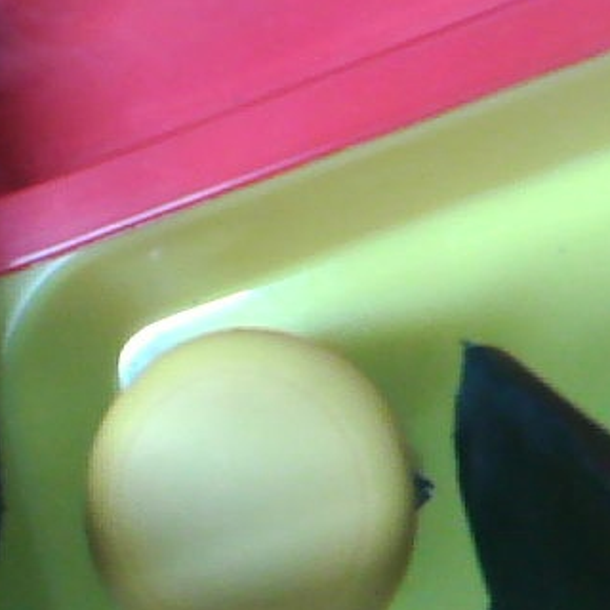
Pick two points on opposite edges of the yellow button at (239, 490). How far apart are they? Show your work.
True size ≈ 3.9 cm
Edges: (88, 490), (424, 490)
Apparent size = 424 - 88 = 336 px
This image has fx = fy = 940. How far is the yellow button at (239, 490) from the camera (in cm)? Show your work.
Distance from the camera = focal length * true size / apparent size = 940 * 3.9 / 336 = 10.9 cm
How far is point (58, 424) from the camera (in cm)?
17.0
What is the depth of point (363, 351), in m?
0.184
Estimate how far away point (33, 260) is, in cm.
16.9
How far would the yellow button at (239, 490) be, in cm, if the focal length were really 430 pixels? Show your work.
Distance from the camera = focal length * true size / apparent size = 430 * 3.9 / 336 = 5.0 cm
